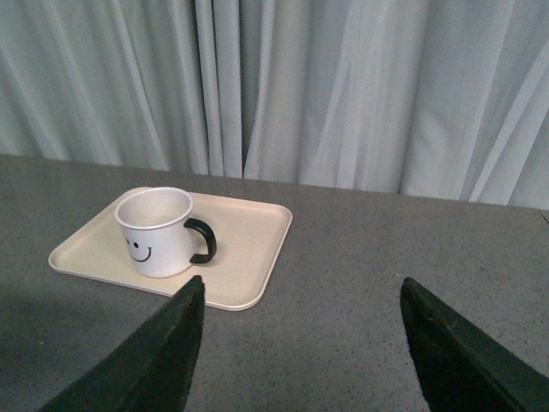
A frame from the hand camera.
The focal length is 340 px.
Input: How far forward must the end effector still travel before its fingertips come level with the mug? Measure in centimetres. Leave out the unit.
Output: 24.9
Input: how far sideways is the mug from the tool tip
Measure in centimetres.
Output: 14.1 left
